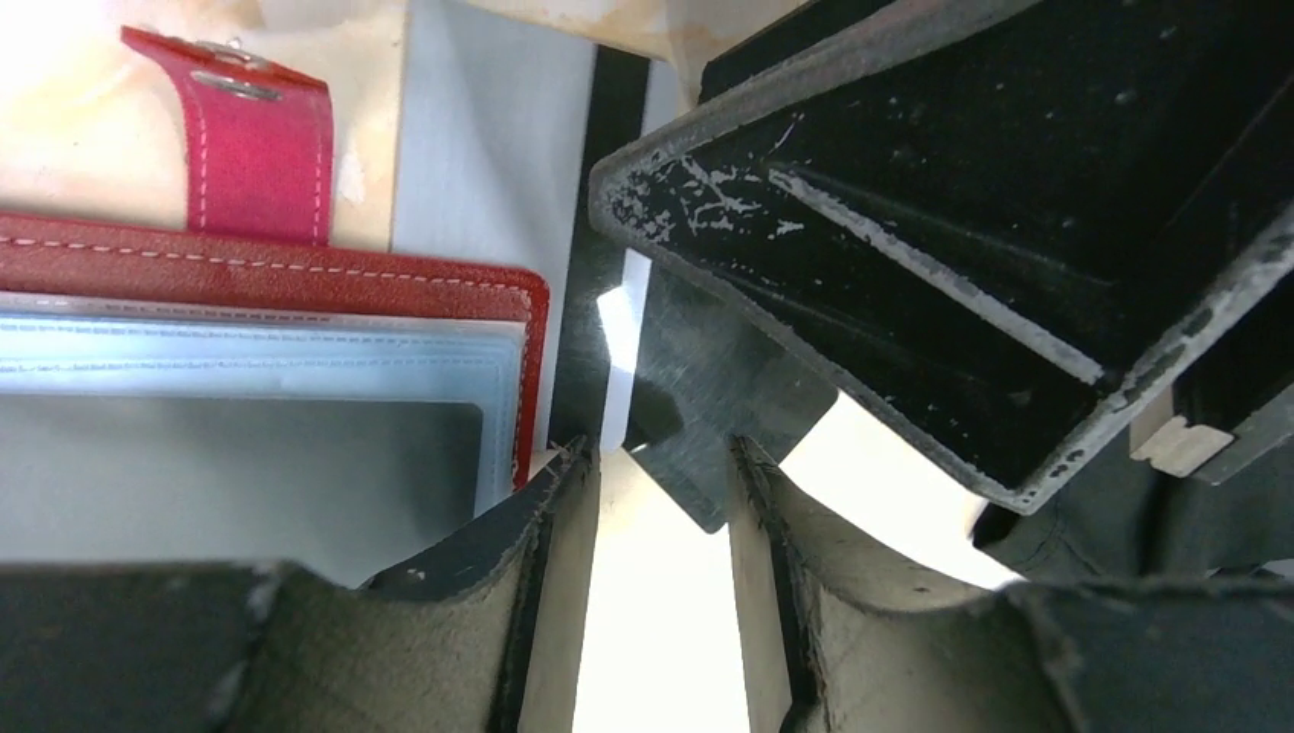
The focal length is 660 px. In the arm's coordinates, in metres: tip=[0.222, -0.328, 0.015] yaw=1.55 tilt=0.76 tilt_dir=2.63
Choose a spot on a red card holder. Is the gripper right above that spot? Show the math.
Red card holder: at (64, 258)
Going straight down, the gripper lands at: (639, 438)
Error right in the picture ~ -0.101 m
Error up in the picture ~ 0.045 m
Picture right, in the arm's axes = (cos(yaw), sin(yaw)) = (cos(1.55), sin(1.55)) = (0.021, 1.000)
Picture up, in the arm's axes = (-sin(yaw), cos(yaw)) = (-1.000, 0.021)
Move = error right * picture right + error up * picture up = -0.101 * (0.021, 1.000) + 0.045 * (-1.000, 0.021) = (-0.047, -0.100) m
Goal = tip + move = (0.222, -0.328) + (-0.047, -0.100) = (0.175, -0.428) m
Distance to move = sqrt((-0.047)**2 + (-0.100)**2) = 0.110 m
Lined up (within 0.02 m)? 0.110 >= 0.02, so no
